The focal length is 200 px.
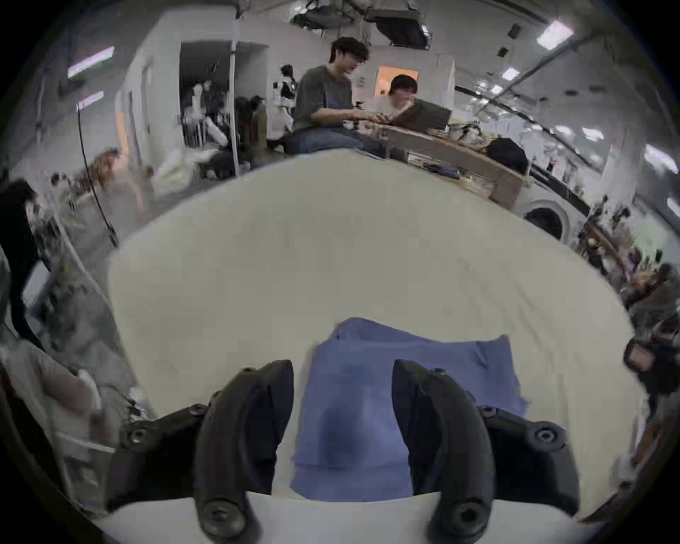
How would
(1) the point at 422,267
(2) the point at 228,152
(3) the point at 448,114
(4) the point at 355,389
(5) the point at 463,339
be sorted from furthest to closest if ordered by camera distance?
1. (2) the point at 228,152
2. (3) the point at 448,114
3. (1) the point at 422,267
4. (5) the point at 463,339
5. (4) the point at 355,389

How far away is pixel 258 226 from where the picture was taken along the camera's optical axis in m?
0.339

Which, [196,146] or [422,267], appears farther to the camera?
[196,146]

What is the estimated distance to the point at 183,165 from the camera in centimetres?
198.7

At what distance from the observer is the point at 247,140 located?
3.334 meters

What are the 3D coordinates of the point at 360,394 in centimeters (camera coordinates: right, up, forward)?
(1.8, -10.8, 15.7)

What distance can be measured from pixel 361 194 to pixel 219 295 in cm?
38.0

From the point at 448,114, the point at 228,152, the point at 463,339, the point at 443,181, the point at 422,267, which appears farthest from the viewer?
the point at 228,152

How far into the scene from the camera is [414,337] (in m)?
0.207

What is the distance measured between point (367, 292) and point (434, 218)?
28.5 cm

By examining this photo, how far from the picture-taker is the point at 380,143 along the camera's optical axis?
1152 mm

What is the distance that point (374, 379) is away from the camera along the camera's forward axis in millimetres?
167

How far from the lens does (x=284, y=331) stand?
20.5 cm

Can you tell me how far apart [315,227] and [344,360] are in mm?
235

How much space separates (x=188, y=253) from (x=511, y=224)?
0.852 metres

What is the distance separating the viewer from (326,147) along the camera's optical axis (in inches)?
43.43

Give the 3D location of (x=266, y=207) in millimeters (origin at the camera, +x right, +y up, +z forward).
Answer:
(-154, 137, 391)

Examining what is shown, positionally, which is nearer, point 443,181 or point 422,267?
point 422,267

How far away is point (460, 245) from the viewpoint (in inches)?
13.71

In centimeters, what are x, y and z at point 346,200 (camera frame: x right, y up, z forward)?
(1.5, 16.1, 43.2)

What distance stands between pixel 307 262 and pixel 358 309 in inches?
4.05

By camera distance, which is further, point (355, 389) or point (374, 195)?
point (374, 195)

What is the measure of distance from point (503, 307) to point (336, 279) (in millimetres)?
262
